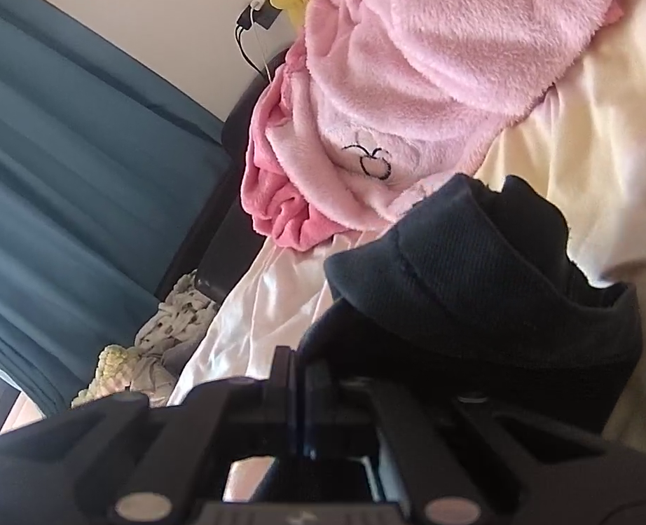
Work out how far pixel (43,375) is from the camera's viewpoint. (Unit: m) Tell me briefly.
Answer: Close to 1.430 meters.
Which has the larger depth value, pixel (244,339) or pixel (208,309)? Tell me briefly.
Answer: Pixel (208,309), I'd say.
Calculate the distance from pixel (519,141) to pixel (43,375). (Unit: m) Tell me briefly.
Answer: Just about 1.543 meters.
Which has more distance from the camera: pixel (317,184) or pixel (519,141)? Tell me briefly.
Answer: Pixel (317,184).
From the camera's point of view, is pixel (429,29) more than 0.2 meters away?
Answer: yes
